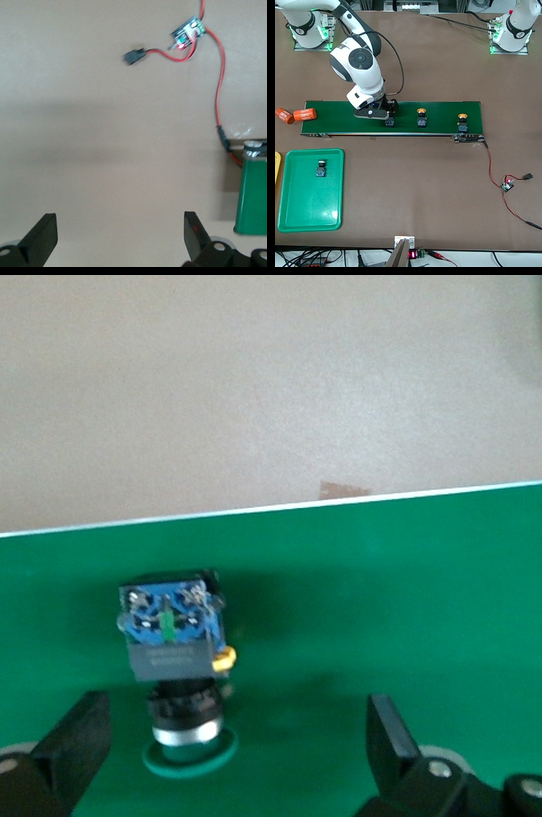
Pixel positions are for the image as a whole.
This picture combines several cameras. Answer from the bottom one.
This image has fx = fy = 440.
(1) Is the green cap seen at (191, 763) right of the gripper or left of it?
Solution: left
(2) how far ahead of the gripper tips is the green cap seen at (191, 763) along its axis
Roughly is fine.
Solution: 3cm
